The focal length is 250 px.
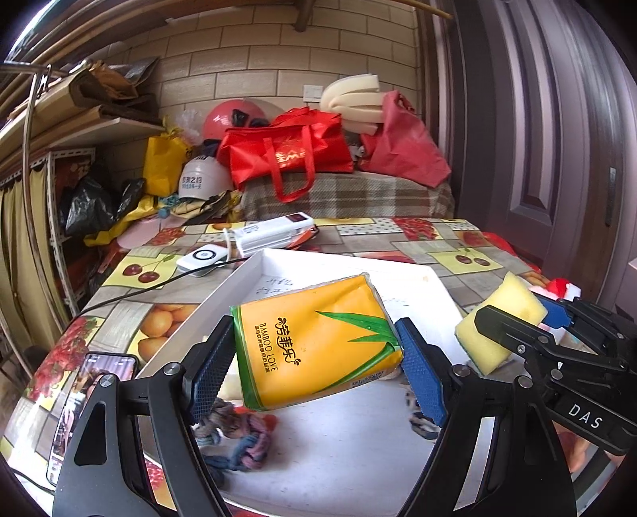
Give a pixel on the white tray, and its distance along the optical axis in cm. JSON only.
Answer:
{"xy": [358, 457], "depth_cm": 12.2}

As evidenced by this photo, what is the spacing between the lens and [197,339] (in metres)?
0.200

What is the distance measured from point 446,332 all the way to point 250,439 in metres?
0.214

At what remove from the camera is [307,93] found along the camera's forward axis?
89.7 centimetres

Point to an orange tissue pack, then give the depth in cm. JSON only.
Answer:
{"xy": [315, 342], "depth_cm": 10.0}

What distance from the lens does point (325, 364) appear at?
95mm

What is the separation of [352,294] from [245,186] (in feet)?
2.233

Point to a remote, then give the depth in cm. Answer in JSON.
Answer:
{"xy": [275, 234], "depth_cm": 43.8}

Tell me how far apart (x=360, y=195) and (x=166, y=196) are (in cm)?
68.7

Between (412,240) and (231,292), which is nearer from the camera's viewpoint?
(231,292)

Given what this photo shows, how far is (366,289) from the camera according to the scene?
0.383 feet

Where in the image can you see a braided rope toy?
(240, 434)

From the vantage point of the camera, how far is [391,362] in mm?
96

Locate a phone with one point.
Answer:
(88,394)

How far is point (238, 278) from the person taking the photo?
291mm

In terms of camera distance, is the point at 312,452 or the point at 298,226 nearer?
the point at 312,452

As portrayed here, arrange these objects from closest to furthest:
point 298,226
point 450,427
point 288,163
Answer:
point 450,427
point 298,226
point 288,163

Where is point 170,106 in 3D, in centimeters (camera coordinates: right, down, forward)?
(-65.0, -69.3, 80.1)

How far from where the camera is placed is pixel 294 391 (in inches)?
3.48

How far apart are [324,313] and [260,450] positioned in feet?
0.310

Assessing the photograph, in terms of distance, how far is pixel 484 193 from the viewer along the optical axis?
78.8 cm

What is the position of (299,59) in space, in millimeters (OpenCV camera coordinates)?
(-70, -899, 822)
